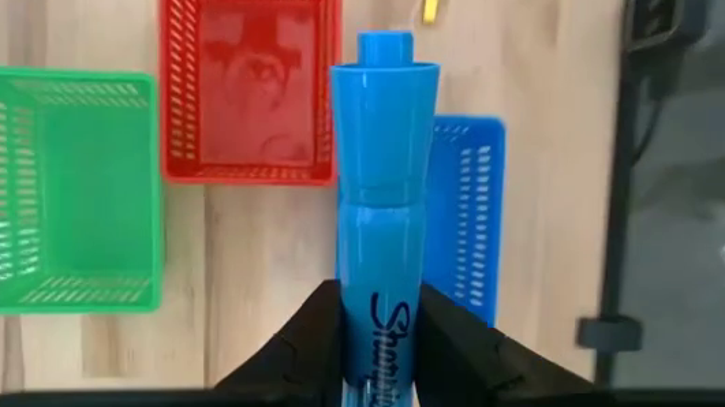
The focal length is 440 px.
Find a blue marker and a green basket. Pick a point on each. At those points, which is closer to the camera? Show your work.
Blue marker: pixel (382, 183), depth ≈ 7.5 cm
Green basket: pixel (63, 183), depth ≈ 32.4 cm
Compare the depths: 7.5 < 32.4
Closer to the camera: blue marker
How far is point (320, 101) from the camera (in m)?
0.333
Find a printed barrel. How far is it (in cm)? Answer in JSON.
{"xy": [378, 321], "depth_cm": 8.3}
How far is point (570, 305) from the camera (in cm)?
37.8
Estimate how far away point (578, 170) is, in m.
0.368
